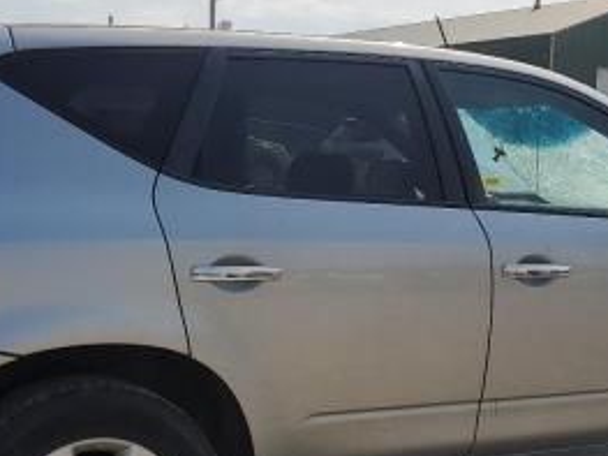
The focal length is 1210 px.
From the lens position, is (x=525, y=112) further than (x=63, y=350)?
Yes

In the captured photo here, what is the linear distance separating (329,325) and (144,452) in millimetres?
669

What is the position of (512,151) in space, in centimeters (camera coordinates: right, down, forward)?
(69, -25, 411)

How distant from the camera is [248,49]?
3.73 metres

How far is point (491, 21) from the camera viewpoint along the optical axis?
46.3m

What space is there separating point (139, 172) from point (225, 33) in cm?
64

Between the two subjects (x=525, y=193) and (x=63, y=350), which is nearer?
(x=63, y=350)

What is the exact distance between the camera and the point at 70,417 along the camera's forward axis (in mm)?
3111

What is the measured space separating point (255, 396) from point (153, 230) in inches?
22.2

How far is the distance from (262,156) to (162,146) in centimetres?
32

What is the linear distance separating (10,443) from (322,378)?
954mm

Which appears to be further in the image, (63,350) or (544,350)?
(544,350)

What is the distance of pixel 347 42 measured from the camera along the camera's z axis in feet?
13.1

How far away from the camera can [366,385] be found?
11.9ft

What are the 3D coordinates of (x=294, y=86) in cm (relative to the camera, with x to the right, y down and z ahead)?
(-3, -43, 376)

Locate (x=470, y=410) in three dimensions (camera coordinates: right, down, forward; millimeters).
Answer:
(530, 582, 3839)

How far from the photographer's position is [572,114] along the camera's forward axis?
431 centimetres

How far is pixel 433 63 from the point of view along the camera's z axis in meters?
4.08

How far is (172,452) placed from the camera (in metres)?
3.25

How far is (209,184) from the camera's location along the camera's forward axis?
136 inches

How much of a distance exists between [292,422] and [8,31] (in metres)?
1.37
